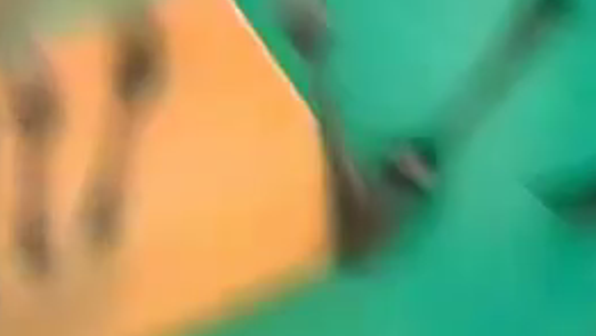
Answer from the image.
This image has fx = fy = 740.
Pixel (384, 325) is at a depth of 27.9 centimetres.
Relative to the camera, pixel (508, 142) sits at a depth of 32.9 centimetres.
Depth-wise, of pixel (307, 273) and pixel (23, 49), the nearer is pixel (307, 273).
Pixel (508, 142) lies at a distance from pixel (384, 325) of about 10.8 centimetres.
Of pixel (480, 328) and pixel (65, 181), the camera is farther from pixel (65, 181).
